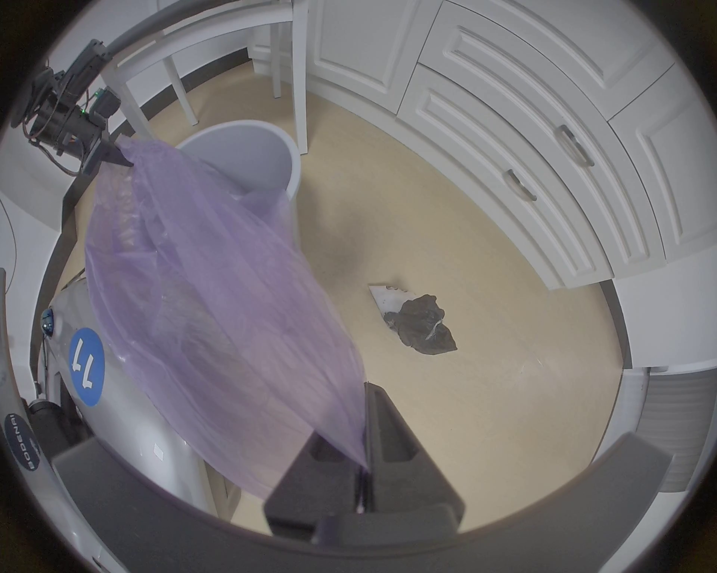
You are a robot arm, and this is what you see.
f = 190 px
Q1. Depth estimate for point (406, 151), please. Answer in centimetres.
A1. 53.6 cm.

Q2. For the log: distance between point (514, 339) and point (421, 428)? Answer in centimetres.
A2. 37.7 cm.

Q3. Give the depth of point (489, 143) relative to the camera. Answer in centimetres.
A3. 35.7 cm.

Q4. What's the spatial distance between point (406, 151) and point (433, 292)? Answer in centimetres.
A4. 45.7 cm.

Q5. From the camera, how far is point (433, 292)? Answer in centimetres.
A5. 45.2 cm.

